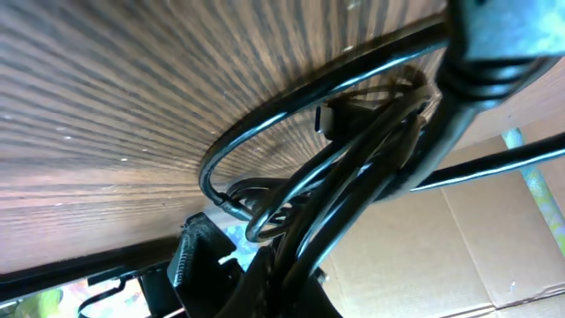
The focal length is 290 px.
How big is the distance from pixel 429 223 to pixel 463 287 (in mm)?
196

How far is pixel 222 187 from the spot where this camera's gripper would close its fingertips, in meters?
0.080

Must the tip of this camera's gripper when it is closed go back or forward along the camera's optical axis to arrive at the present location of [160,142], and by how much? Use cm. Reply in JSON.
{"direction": "back", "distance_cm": 2.0}

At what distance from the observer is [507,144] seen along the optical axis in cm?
83.3

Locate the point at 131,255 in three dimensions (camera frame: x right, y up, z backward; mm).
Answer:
(-179, -113, -335)

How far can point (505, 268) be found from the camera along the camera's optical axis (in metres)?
0.794

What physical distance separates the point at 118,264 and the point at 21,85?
339mm

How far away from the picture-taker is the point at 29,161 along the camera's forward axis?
6.2cm

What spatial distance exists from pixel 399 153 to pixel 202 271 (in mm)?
241

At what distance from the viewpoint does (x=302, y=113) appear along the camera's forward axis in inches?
3.73

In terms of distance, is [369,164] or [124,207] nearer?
[369,164]

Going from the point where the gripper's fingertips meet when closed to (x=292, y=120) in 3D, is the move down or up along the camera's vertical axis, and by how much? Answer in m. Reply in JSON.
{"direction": "up", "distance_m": 0.047}

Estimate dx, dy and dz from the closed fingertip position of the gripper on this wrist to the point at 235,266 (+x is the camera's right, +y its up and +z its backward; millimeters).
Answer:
(-48, -75, -197)

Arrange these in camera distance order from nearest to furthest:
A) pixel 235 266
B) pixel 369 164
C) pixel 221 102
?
pixel 221 102, pixel 369 164, pixel 235 266

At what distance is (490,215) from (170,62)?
39.44 inches

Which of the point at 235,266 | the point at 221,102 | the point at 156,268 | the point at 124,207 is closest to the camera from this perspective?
the point at 221,102

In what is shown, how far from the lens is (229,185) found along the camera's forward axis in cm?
16.8

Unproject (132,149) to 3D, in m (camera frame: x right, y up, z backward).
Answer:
(-0.039, 0.003, -0.074)

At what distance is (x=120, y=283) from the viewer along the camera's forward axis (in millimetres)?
348

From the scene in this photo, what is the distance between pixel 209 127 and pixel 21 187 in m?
0.051

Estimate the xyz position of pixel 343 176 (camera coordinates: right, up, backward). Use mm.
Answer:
(18, -5, -84)

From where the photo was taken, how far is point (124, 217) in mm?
160

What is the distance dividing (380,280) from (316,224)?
904 mm

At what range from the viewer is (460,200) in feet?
2.754

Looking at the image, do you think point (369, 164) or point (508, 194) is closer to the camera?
point (369, 164)

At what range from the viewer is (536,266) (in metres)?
0.780
